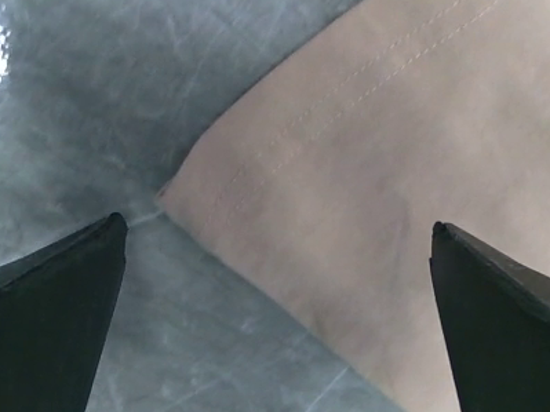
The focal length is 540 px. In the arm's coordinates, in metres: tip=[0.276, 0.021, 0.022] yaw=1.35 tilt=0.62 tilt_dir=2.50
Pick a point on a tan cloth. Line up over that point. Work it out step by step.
Tan cloth: pixel (530, 91)
Spot straight below the gripper: (265, 213)
Offset right in the image ≈ 0.085 m
Offset up in the image ≈ 0.033 m
Image right, in the arm's axes = (cos(yaw), sin(yaw)) = (cos(1.35), sin(1.35)) = (0.219, 0.976)
Image up, in the arm's axes = (-sin(yaw), cos(yaw)) = (-0.976, 0.219)
Move = offset right * image right + offset up * image up = 0.085 * (0.219, 0.976) + 0.033 * (-0.976, 0.219) = (-0.014, 0.090) m
New position = tip + move = (0.276, 0.021) + (-0.014, 0.090) = (0.262, 0.111) m
Length of the move = sqrt((-0.014)^2 + 0.090^2) = 0.091 m
Lined up to begin with (within 0.02 m)? 0.091 >= 0.02, so no
